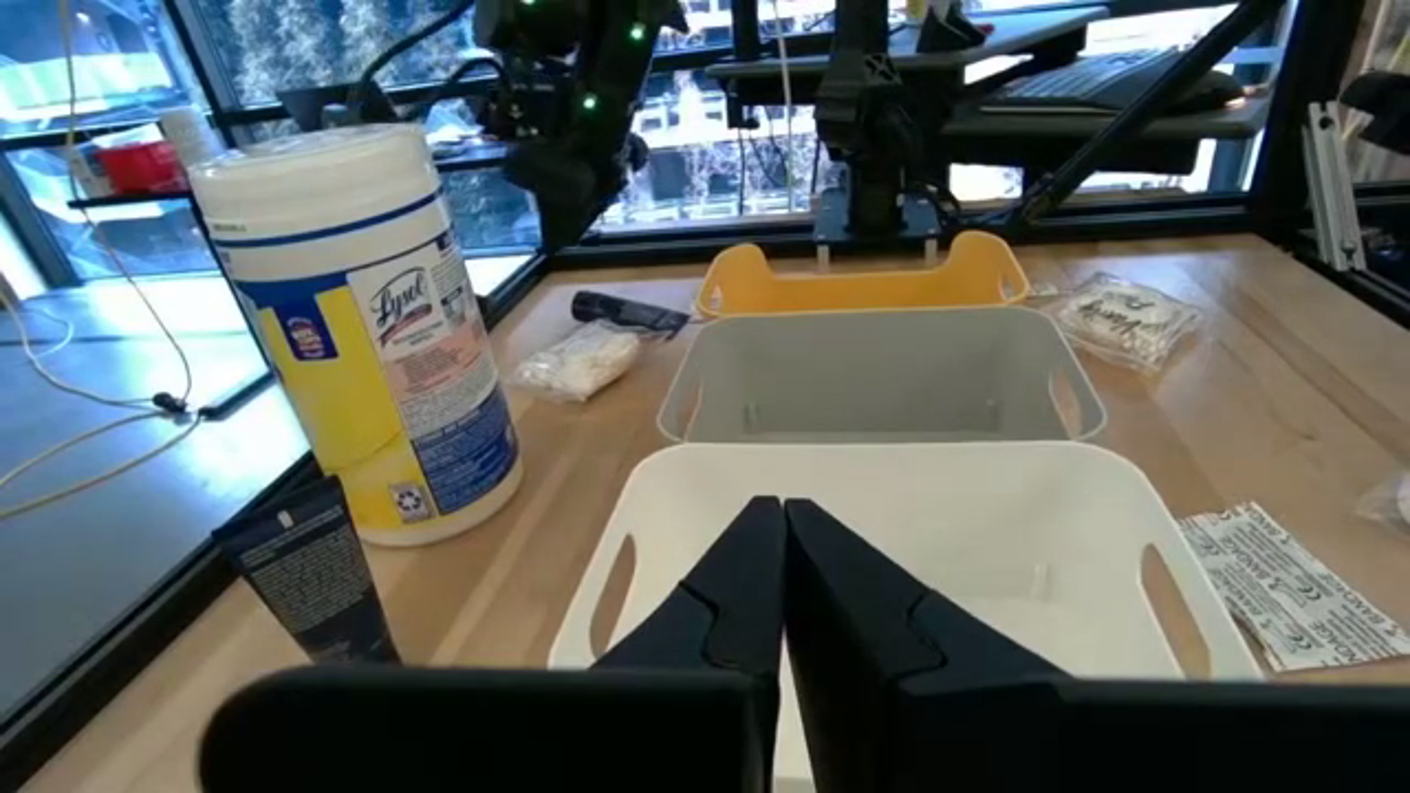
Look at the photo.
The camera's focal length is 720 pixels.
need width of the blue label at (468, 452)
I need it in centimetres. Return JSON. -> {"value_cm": 5.6}
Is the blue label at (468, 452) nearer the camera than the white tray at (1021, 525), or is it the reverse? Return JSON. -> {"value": "white tray"}
